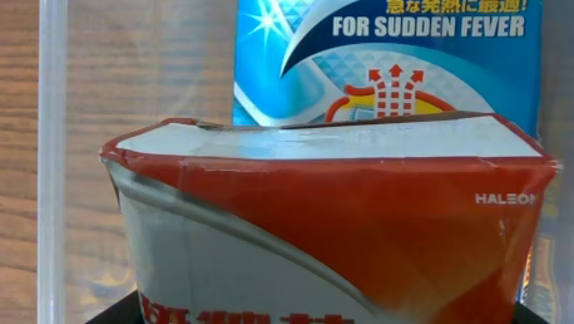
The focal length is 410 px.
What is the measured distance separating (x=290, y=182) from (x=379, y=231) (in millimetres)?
15

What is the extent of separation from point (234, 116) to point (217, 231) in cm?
8.8

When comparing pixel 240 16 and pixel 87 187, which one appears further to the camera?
pixel 87 187

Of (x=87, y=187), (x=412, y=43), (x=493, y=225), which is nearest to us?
(x=493, y=225)

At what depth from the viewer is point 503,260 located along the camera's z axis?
0.199 ft

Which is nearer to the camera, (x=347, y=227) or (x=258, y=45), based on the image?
(x=347, y=227)

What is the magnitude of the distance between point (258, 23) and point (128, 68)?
79 mm

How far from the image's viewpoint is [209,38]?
18.2 centimetres

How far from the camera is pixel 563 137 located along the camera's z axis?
0.152 meters

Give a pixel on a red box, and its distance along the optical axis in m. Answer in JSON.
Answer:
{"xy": [325, 235], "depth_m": 0.062}

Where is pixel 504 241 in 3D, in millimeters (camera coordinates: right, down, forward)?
(33, 12, 60)

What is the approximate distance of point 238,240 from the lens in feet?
0.207

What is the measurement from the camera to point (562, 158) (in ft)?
0.499

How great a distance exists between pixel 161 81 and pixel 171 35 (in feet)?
0.068

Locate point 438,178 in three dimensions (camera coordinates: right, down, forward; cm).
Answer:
(2.3, 0.3, 5.9)

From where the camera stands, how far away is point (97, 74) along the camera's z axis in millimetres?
195

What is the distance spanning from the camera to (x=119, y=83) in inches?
7.60

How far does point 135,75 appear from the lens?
191 mm
